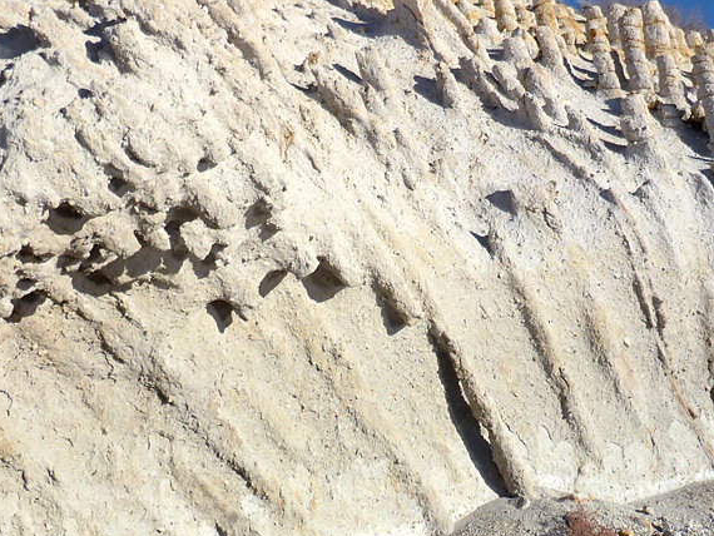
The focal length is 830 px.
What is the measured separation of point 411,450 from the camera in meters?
5.17

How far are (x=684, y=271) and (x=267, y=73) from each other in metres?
3.36

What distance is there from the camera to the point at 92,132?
4078 millimetres

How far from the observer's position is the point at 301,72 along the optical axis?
235 inches

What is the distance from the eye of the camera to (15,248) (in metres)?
3.91

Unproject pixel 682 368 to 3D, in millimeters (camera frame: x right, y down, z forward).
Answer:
(2468, 763, 6002)

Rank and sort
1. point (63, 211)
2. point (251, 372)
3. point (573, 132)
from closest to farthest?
point (63, 211) < point (251, 372) < point (573, 132)

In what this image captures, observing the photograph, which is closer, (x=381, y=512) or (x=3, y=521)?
(x=3, y=521)

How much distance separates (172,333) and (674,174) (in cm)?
420

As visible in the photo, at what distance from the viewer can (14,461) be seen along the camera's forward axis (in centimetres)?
429

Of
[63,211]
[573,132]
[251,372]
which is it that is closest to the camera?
[63,211]

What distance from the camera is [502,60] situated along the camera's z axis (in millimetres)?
7329

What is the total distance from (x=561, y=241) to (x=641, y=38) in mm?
3422

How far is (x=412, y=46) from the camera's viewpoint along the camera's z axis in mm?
6965

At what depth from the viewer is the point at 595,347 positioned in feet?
18.7

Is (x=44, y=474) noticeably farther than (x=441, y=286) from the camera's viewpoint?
No

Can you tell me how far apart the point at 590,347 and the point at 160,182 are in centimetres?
315

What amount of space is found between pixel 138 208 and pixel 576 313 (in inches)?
121

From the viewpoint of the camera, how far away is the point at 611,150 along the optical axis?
6.61 m

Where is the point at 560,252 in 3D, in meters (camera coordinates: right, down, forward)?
(1.45, -0.11, 5.78)

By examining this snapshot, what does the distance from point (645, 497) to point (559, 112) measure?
3.09 meters

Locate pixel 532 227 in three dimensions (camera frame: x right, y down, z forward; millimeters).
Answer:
(1259, -291, 5808)

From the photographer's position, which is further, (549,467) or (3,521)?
(549,467)
